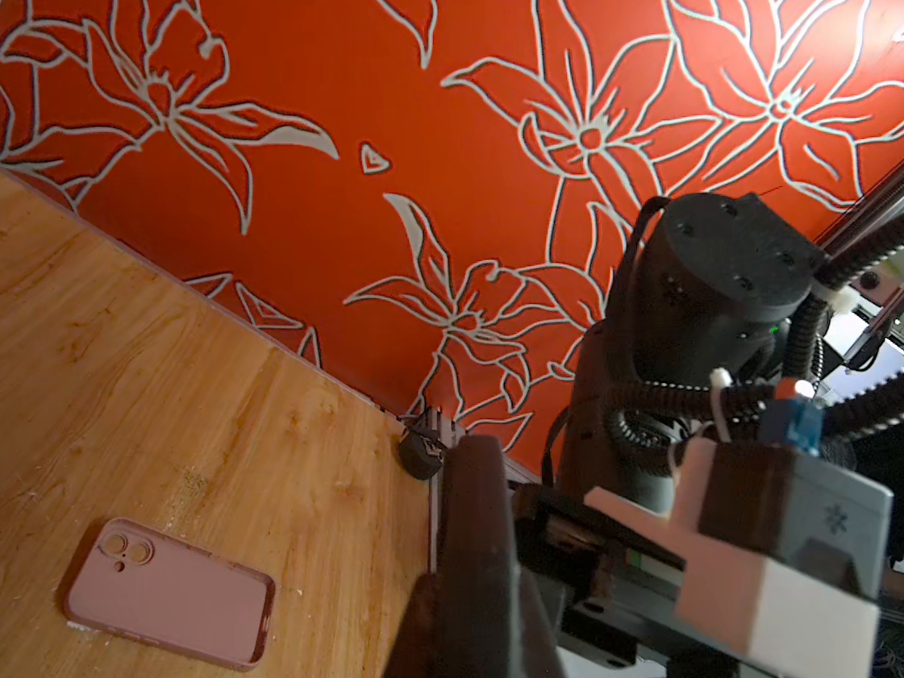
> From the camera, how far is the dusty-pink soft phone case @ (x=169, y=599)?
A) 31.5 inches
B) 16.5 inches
B)
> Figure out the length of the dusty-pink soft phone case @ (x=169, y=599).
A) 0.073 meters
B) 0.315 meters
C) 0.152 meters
C)
